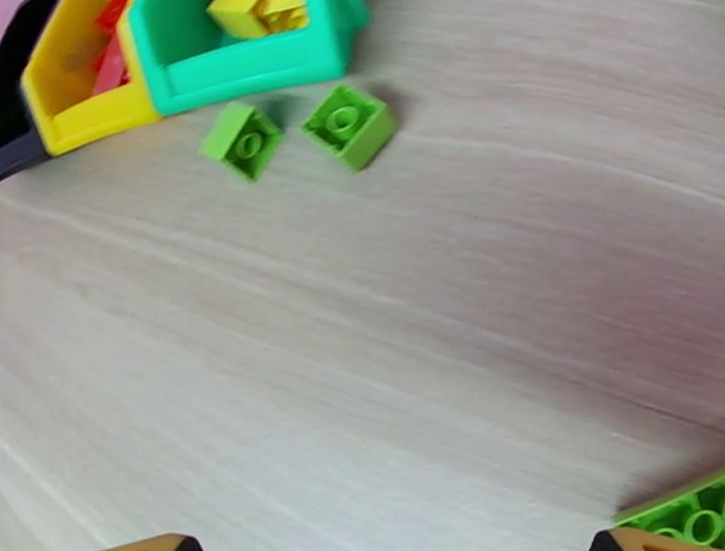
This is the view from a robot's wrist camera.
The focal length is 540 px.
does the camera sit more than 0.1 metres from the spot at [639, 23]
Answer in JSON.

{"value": true}

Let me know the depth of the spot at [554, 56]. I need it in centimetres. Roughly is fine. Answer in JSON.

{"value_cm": 24}

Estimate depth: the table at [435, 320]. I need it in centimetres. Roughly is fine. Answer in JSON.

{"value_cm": 22}

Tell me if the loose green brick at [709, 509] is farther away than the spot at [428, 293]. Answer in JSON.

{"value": false}

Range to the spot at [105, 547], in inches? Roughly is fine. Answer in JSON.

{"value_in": 10}

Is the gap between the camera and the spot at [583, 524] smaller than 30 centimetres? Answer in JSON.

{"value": true}

